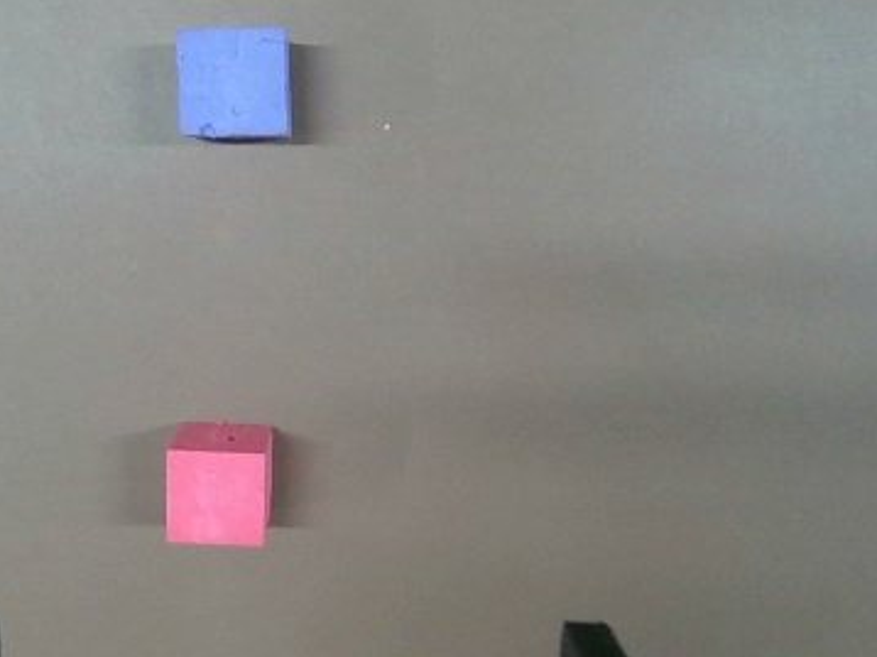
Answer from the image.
What's the depth to the pinkish-red cube at 219,484?
Its depth is about 0.572 metres.
Before I do anything, I need to know how wide the pinkish-red cube at 219,484 is.
Around 0.065 metres across.
the purple-blue cube at 231,84 how wide
Approximately 0.065 metres.
Estimate the distance that separates the pinkish-red cube at 219,484 and the purple-blue cube at 231,84.
0.234 metres
Depth reading at the purple-blue cube at 231,84?
Estimated at 0.534 metres.
